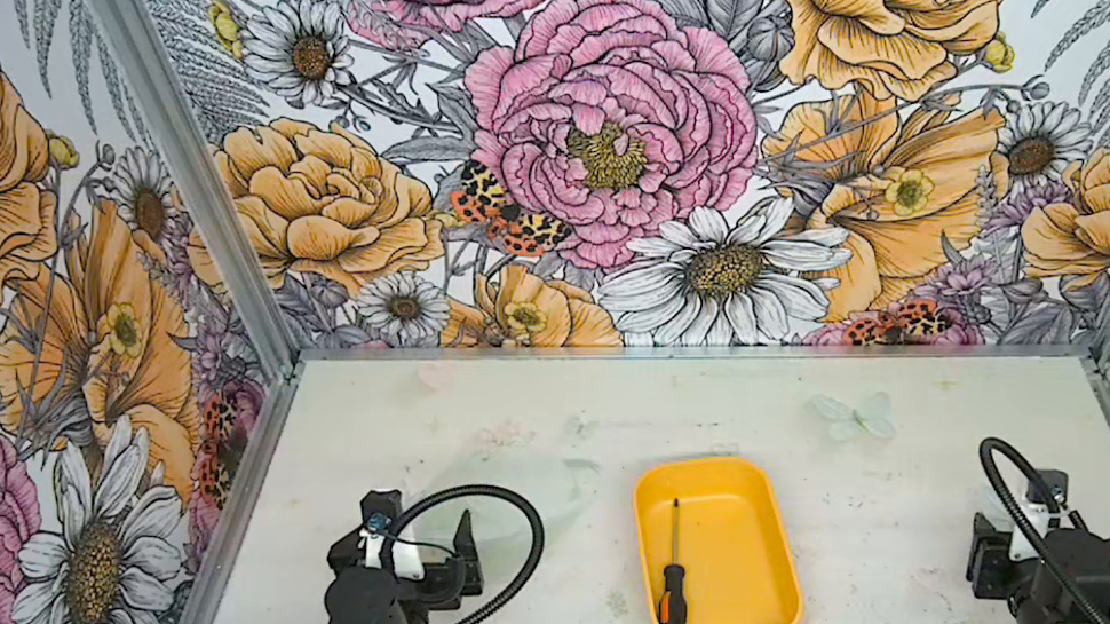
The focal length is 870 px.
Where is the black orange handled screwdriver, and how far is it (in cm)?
(673, 617), 94.5 cm
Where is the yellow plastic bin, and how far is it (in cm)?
(722, 521), 105.6 cm
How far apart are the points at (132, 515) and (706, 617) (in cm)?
62.8
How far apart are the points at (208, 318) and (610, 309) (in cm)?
51.6
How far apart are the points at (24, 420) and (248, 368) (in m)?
0.44
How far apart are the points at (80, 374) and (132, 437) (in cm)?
10.5
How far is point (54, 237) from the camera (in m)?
0.81
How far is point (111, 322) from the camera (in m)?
0.89
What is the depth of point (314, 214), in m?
1.10
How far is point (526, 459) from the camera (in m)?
1.12
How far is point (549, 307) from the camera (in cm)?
122.2
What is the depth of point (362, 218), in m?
1.11
